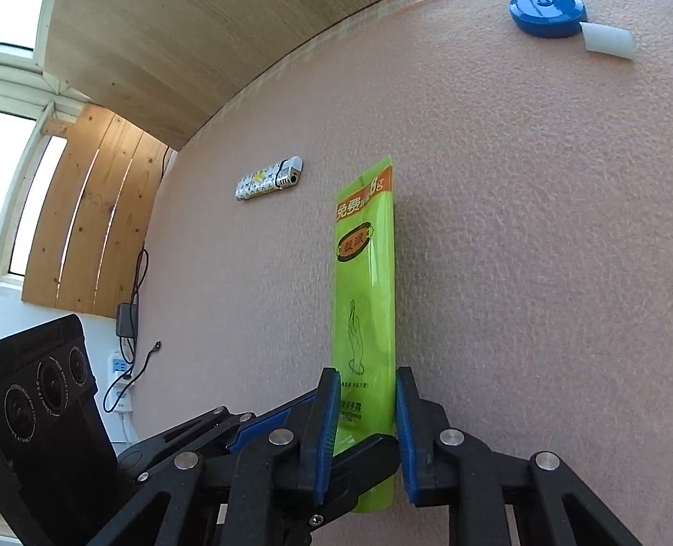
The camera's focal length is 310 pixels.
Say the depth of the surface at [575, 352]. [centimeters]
about 8.8 cm
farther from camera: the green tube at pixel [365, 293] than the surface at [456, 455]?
yep
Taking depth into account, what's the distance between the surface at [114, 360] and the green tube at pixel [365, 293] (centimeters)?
about 64.6 cm
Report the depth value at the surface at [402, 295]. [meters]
about 0.147 m
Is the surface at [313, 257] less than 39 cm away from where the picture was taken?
yep
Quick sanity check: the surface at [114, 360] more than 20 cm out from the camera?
yep
